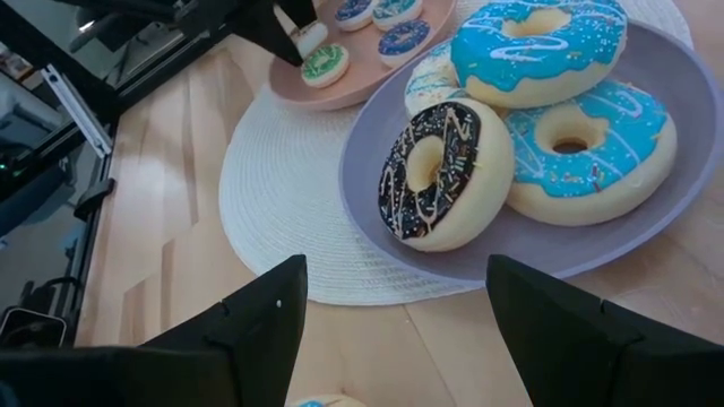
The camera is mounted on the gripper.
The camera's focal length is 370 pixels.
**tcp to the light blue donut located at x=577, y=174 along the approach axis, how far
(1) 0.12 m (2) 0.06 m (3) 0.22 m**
(2) 0.06 m

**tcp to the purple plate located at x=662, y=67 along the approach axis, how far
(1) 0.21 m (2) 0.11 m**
(2) 0.11 m

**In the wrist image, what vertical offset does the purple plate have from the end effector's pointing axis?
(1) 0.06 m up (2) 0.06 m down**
(1) 0.06 m up

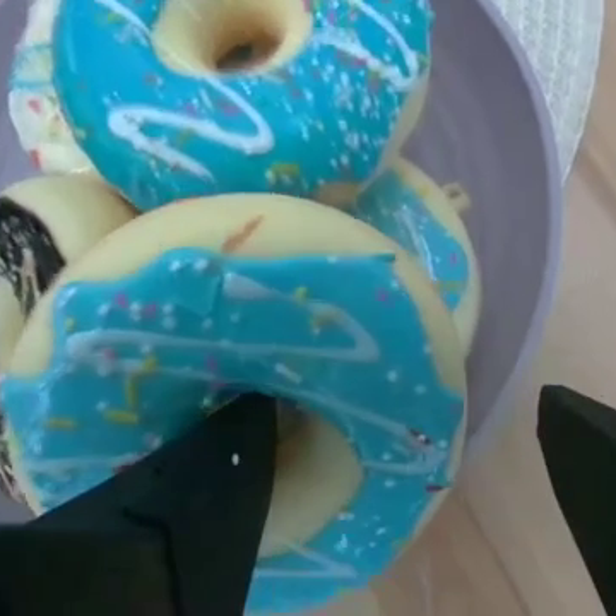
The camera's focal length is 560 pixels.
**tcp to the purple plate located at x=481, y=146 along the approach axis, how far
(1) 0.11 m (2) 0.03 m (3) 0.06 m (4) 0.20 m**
(3) 0.06 m

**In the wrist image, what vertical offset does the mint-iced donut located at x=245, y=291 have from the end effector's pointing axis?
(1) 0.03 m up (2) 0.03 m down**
(1) 0.03 m up

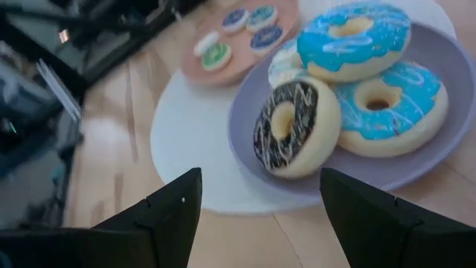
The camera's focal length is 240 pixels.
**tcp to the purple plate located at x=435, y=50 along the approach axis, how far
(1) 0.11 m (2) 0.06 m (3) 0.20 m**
(1) 0.11 m

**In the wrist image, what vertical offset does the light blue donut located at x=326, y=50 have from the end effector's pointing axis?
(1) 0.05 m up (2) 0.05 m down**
(1) 0.05 m up

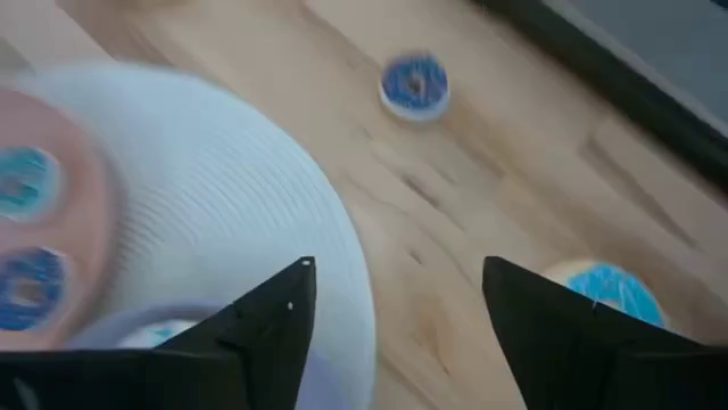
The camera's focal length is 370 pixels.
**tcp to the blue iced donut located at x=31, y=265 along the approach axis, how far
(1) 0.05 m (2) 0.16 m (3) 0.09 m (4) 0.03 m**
(3) 0.09 m

